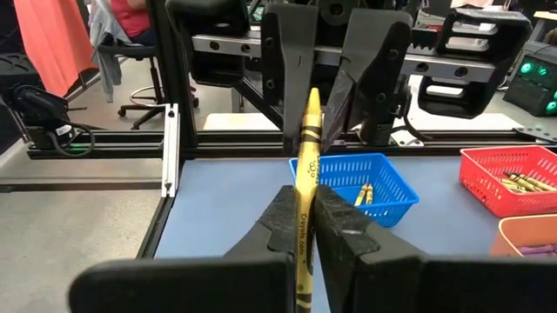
Operator: Sideways, where's the blue tray near (365, 188) compared to the fingertips?
Robot: Right: 12.8 cm.
Operator: Would moving the gripper 70 cm in its pointing direction leave it still before the blue tray near (365, 188)? True or false?
Robot: False.
